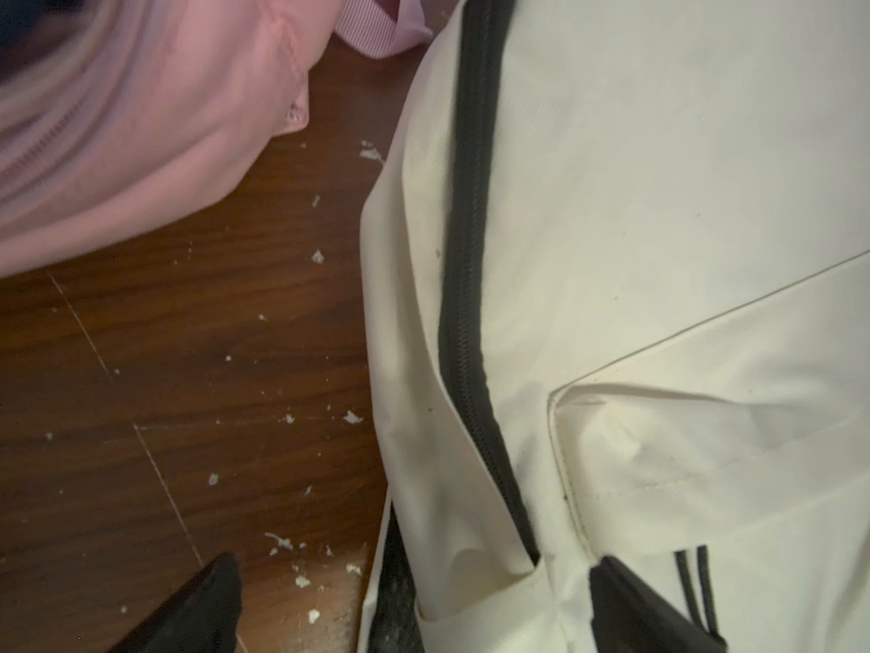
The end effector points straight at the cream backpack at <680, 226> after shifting 110 mm to the right and 58 mm up.
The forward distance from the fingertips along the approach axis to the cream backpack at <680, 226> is 88 mm.
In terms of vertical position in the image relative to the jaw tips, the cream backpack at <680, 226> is further up.
